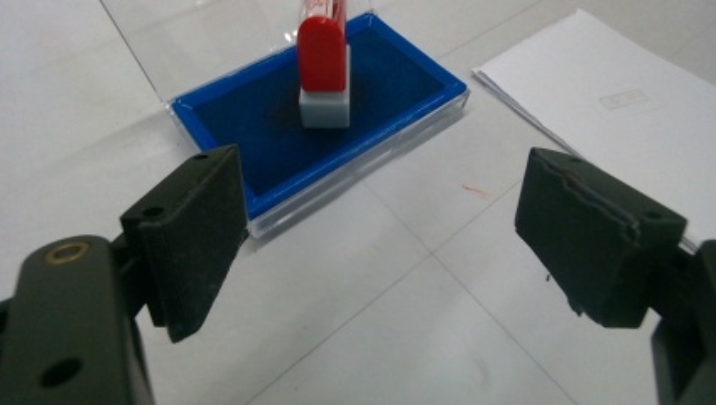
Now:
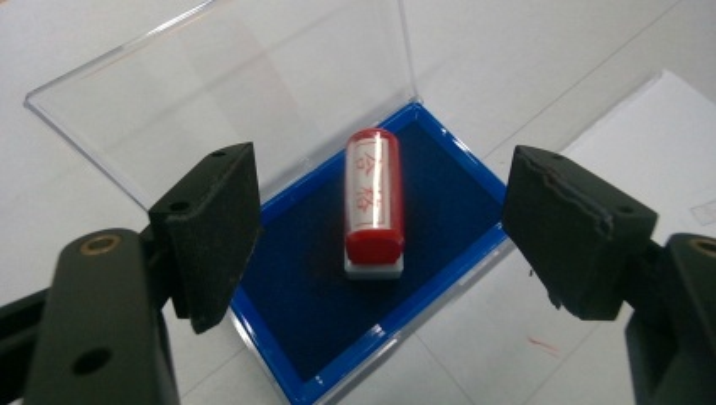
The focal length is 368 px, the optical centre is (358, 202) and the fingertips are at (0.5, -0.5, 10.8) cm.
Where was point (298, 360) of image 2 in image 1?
[253, 181]
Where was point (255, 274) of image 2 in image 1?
[221, 118]
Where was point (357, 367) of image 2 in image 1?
[304, 189]
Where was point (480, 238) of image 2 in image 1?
[423, 101]
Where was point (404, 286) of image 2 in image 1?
[351, 132]
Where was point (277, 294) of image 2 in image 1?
[238, 136]
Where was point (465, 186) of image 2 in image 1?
[411, 69]
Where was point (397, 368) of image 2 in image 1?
[346, 205]
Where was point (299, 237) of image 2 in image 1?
[262, 99]
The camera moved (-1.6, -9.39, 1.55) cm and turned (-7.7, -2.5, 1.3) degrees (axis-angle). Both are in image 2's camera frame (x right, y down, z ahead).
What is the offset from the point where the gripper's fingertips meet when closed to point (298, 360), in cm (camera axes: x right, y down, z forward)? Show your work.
Match in image 1: (253, 181)
Lens distortion: small
With the camera's turn undone = (253, 181) rotated by (7.7, 2.5, -1.3) degrees = (268, 133)
Disparity in y = 133 - 360 = -227 px
Pixels from centre = 133 - 202 = -69 px
Depth = (focal length · move down - pixels from centre · move ahead) / disparity = (368 · (-9.39) - (-69) · 1.55) / (-227) = (-3455.52 - (-106.95)) / (-227) = -3348.57 / (-227) = 14.8 cm
Right of the camera = (x - centre x) · depth / focal length = (298 - 358) · 14.8 / 368 = -2.4 cm
Down from the camera = (y - centre y) · depth / focal length = (360 - 202) · 14.8 / 368 = 6.4 cm
From the fingertips = (right, down, depth) - fingertips = (-2.4, 6.4, 14.8) - (0.5, -0.5, 10.8) = (-2.9, 6.9, 4.0) cm
Would the fingertips close on that exact spot? no
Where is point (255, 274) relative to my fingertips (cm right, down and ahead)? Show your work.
Match in image 1: (221, 118)
Lens distortion: small
With the camera's turn undone = (221, 118) rotated by (7.7, 2.5, -1.3) degrees = (231, 69)
Disparity in y = 69 - 274 = -205 px
Pixels from centre = 69 - 202 = -133 px
Depth = (focal length · move down - pixels from centre · move ahead) / disparity = (368 · (-9.39) - (-133) · 1.55) / (-205) = (-3455.52 - (-206.15)) / (-205) = -3249.37 / (-205) = 15.9 cm
Right of the camera = (x - centre x) · depth / focal length = (255 - 358) · 15.9 / 368 = -4.5 cm
Down from the camera = (y - centre y) · depth / focal length = (274 - 202) · 15.9 / 368 = 3.1 cm
From the fingertips = (right, down, depth) - fingertips = (-4.5, 3.1, 15.9) - (0.5, -0.5, 10.8) = (-5.0, 3.6, 5.1) cm
Would the fingertips close on that exact spot? no
